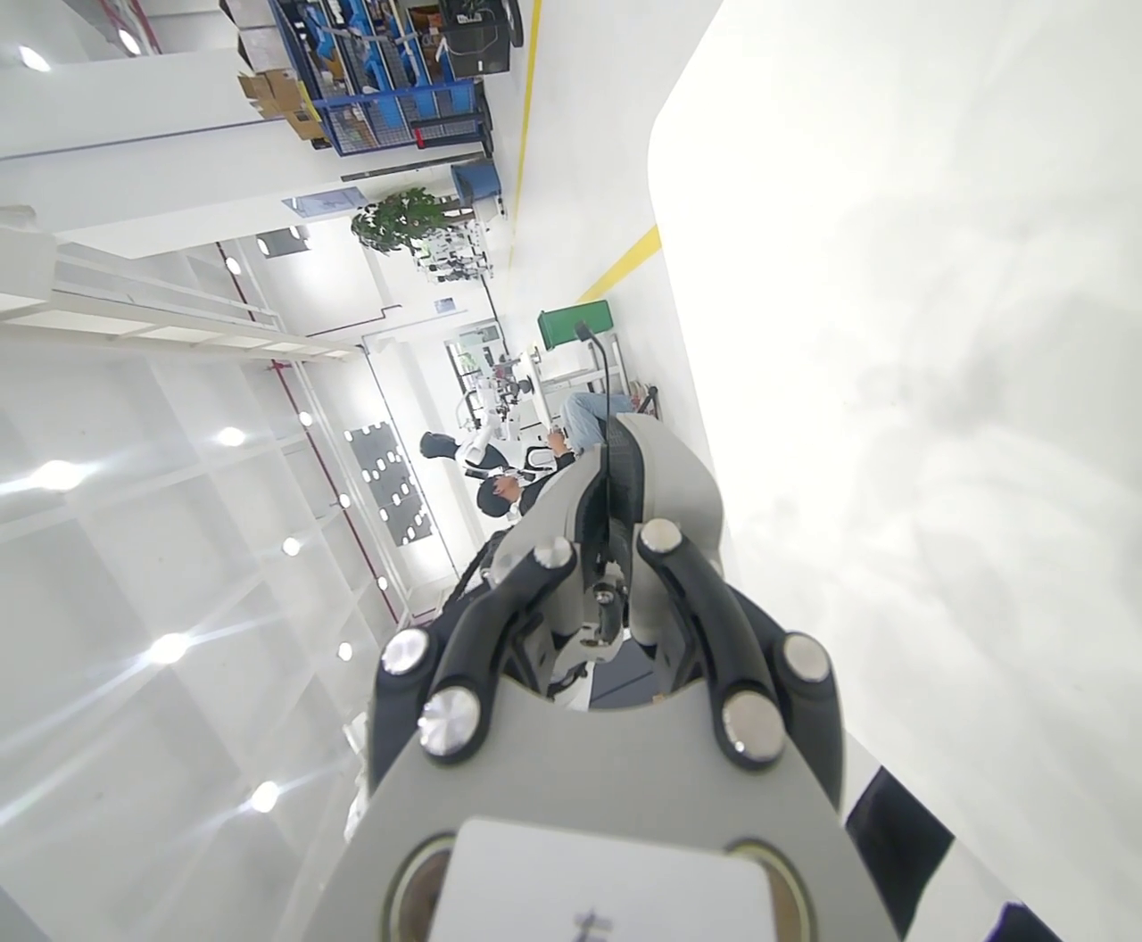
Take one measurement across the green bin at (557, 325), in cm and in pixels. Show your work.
Actual size ≈ 47.2 cm
Edge pixels: (541, 332), (609, 310)
Size in pixels = √((609 - 541)² + (332 - 310)²) = 71 px
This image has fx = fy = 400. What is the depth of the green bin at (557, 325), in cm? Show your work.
Distance = focal length · actual size / size in pixels = 400 · 47.2 / 71 = 265.9 cm
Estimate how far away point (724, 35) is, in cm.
25.9
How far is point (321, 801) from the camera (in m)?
5.353
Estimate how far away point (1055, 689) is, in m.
0.194
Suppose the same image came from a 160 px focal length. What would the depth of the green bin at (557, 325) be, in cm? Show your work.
Distance = focal length · actual size / size in pixels = 160 · 47.2 / 71 = 106.4 cm
